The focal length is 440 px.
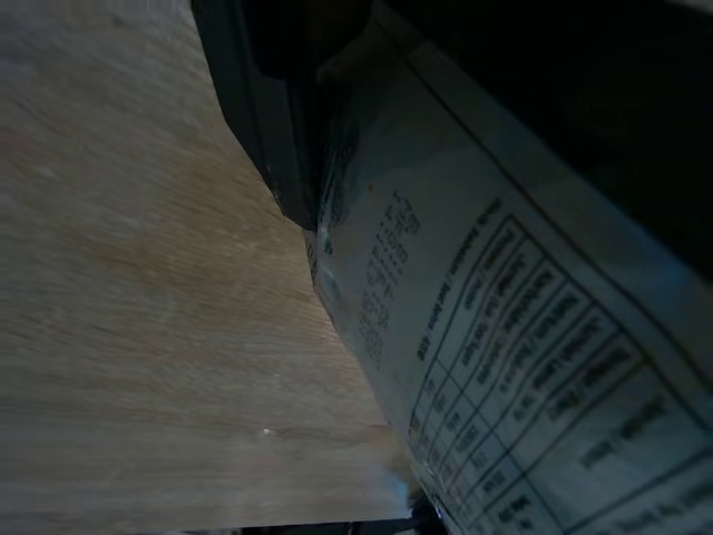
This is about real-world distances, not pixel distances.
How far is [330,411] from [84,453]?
0.431 feet

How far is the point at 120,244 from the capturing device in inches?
4.73

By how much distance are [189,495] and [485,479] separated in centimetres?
32.7

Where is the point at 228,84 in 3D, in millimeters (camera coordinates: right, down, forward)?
(-19, -28, 64)

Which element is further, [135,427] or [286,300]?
[135,427]

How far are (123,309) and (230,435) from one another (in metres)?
0.13

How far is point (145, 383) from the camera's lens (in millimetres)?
180

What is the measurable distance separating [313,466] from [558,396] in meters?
0.29

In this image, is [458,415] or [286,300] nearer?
[458,415]

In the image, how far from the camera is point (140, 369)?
0.556ft

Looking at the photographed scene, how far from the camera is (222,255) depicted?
13.0cm

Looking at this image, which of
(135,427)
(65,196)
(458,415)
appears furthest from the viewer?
(135,427)

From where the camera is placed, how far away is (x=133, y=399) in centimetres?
18.8

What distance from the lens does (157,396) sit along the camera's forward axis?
19.1 cm

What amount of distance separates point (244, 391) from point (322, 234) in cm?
13.7

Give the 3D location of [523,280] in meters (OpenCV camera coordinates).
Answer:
(0.023, 0.001, 0.062)

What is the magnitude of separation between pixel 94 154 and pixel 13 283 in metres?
0.05

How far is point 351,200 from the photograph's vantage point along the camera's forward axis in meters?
0.08

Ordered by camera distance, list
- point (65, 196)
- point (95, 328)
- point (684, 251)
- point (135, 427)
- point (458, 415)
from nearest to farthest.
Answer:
1. point (684, 251)
2. point (458, 415)
3. point (65, 196)
4. point (95, 328)
5. point (135, 427)

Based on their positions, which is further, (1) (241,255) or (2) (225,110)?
(1) (241,255)

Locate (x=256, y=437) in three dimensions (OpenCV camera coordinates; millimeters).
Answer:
(-60, 95, 253)

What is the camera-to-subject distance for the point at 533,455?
6.5cm

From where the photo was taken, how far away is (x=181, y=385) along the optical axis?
187 mm
